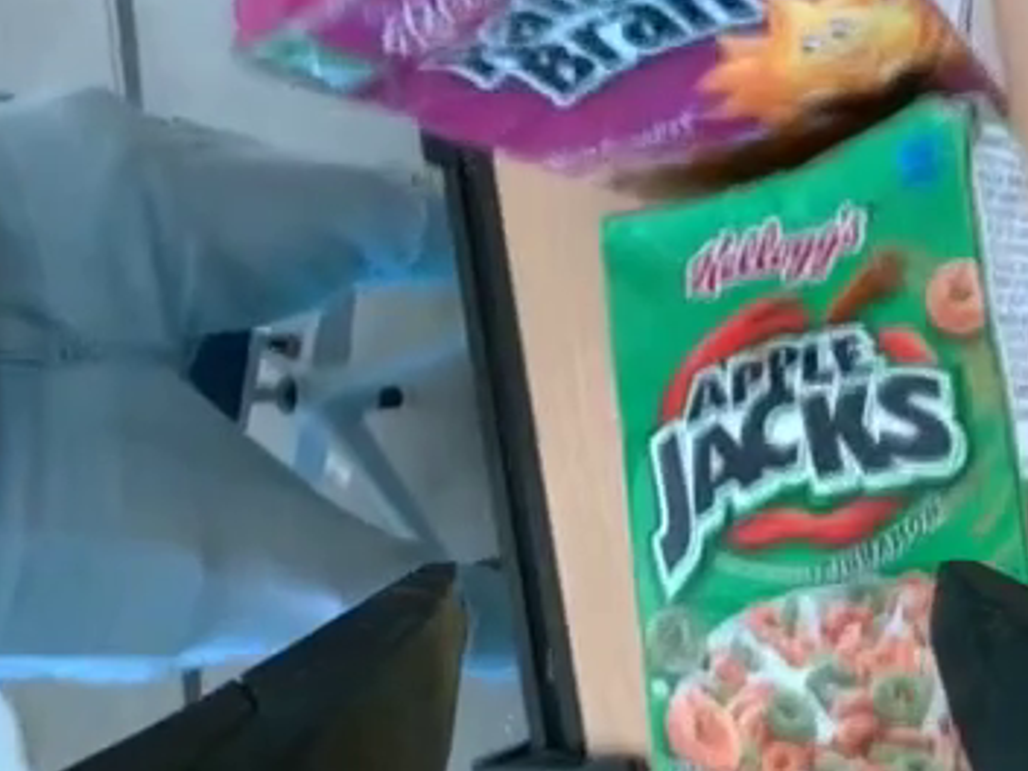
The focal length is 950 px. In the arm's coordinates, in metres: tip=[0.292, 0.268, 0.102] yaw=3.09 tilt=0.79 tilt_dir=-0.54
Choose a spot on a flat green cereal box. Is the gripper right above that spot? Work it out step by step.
Flat green cereal box: at (851, 503)
Where the gripper would land: (882, 549)
Offset right in the image ≈ -0.005 m
Offset up in the image ≈ 0.007 m
Image right, in the arm's axes = (cos(yaw), sin(yaw)) = (cos(3.09), sin(3.09)) = (-0.999, 0.052)
Image up, in the arm's axes = (-sin(yaw), cos(yaw)) = (-0.052, -0.999)
Move = offset right × image right + offset up × image up = -0.005 × (-0.999, 0.052) + 0.007 × (-0.052, -0.999) = (0.005, -0.007) m
New position = tip + move = (0.292, 0.268) + (0.005, -0.007) = (0.297, 0.261) m
Length of the move = √(0.005² + (-0.007)²) = 0.009 m
Lined up (within 0.02 m)? 0.009 < 0.02, so yes
